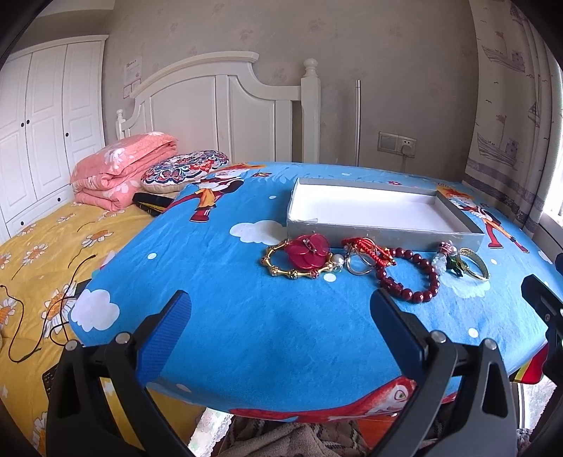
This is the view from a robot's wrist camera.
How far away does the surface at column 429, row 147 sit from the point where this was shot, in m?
About 0.741 metres
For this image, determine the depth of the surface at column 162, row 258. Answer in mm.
About 238 millimetres
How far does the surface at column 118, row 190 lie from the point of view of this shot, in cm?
About 79.1 centimetres
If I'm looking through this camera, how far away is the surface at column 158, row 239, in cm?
About 27.3 centimetres
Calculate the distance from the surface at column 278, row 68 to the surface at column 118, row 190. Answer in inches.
About 36.8 inches
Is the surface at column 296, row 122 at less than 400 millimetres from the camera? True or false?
False
